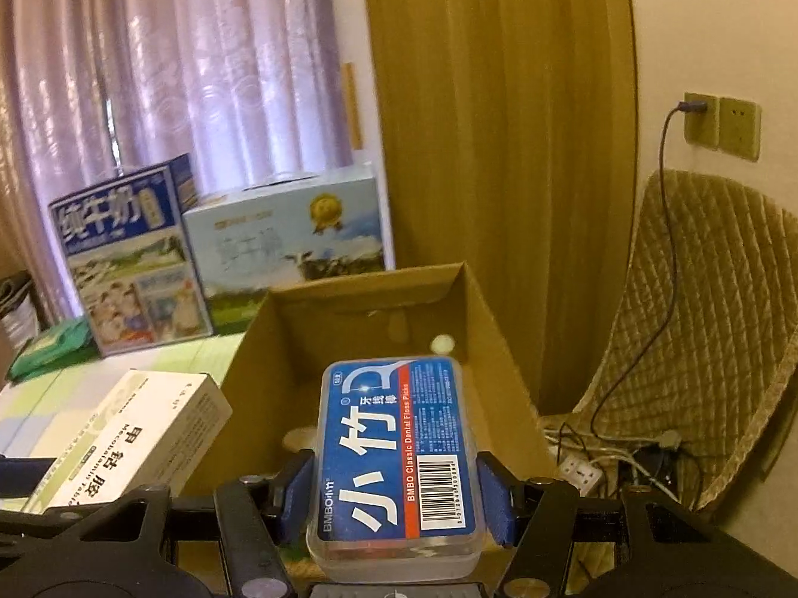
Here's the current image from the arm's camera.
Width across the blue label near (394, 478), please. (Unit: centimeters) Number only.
4.4
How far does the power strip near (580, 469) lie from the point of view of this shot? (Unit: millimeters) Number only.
726
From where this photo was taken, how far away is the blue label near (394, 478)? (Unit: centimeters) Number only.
12.7
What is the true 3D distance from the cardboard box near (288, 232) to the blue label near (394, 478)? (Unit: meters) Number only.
0.526
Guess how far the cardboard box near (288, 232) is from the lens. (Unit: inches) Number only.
23.2
